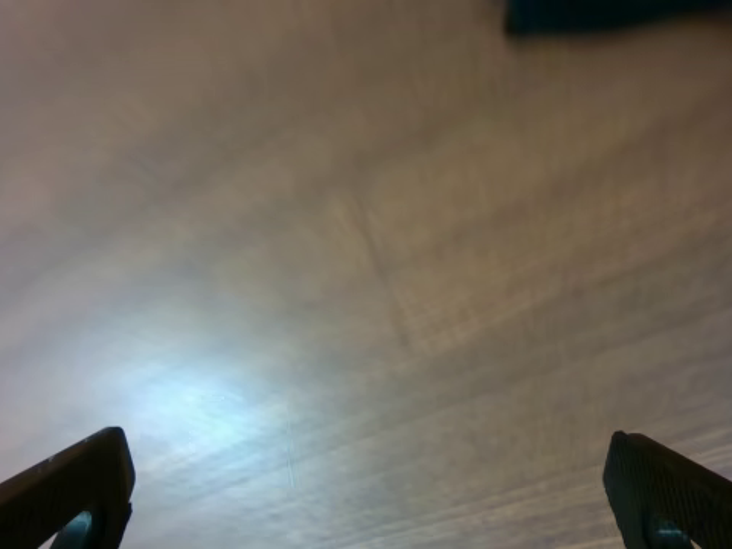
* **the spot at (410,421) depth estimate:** 0.241 m
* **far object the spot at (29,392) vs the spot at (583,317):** the spot at (29,392)
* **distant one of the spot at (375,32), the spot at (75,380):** the spot at (75,380)
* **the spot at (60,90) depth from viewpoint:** 0.353 m
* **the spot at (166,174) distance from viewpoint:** 0.311 m
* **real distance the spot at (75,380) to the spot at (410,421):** 0.220 m
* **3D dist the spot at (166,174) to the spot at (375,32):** 0.153 m
